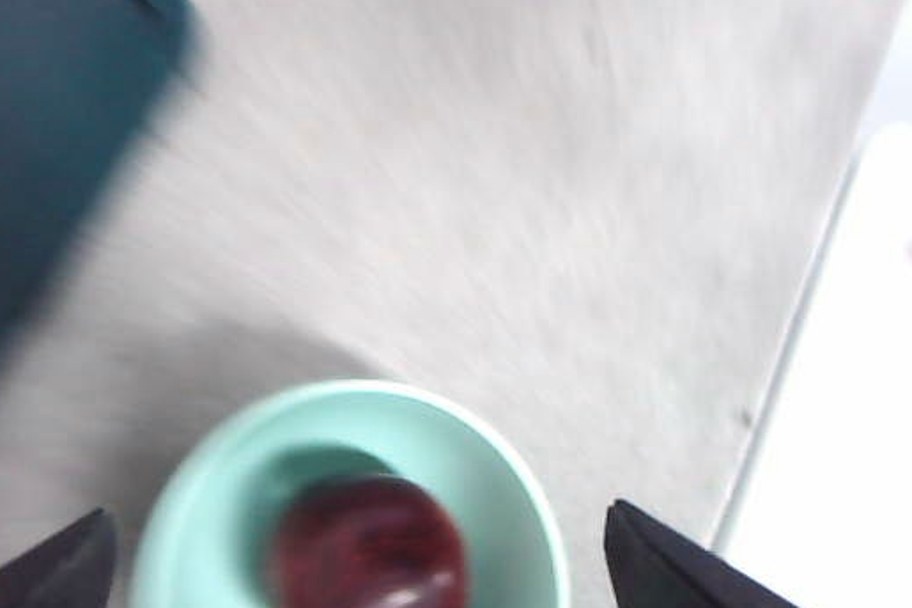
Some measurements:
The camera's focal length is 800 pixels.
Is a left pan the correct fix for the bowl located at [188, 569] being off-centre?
yes
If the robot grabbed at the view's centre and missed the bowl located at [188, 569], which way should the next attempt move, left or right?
left
